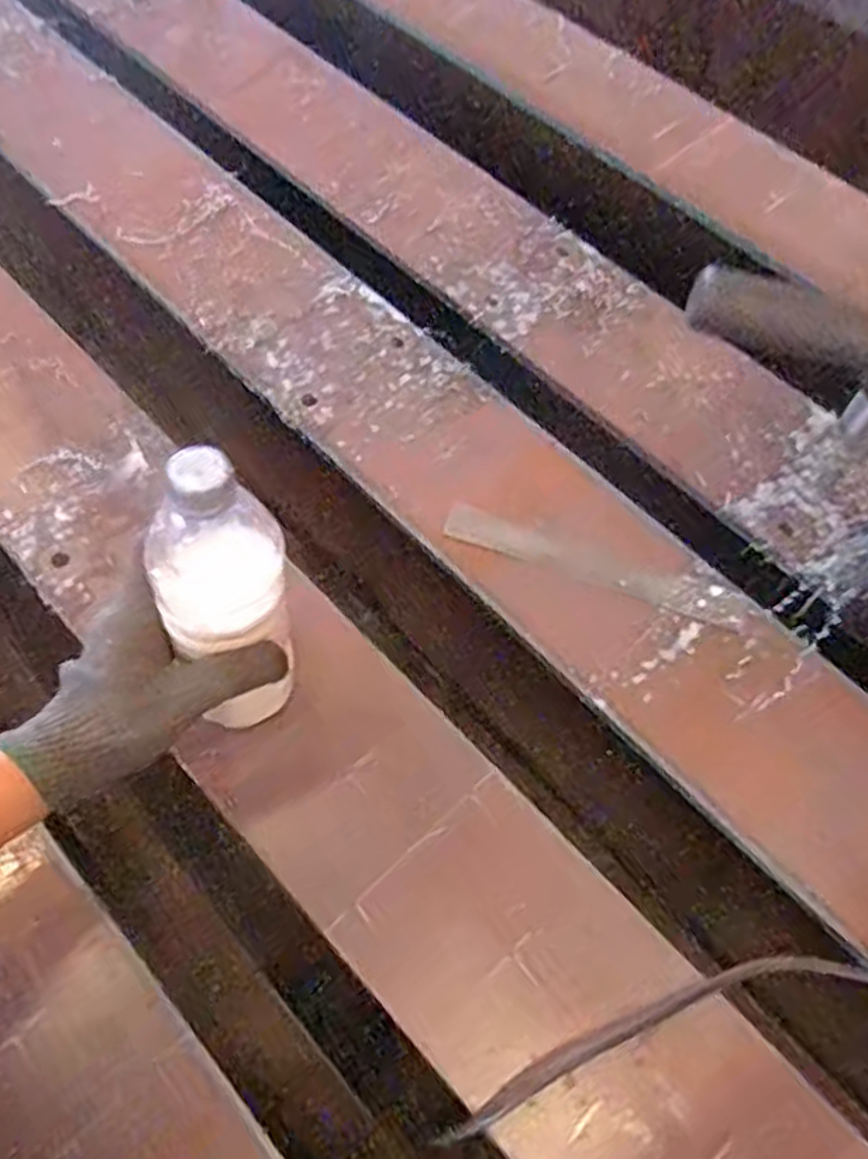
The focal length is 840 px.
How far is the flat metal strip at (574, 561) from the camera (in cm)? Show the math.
Edges: (445, 522), (742, 620)
Real size ≈ 24.2 cm
Apparent size = √((742 - 445)² + (620 - 522)²) = 313 px
Depth = focal length · real size / apparent size = 840 · 24.2 / 313 = 64.9 cm
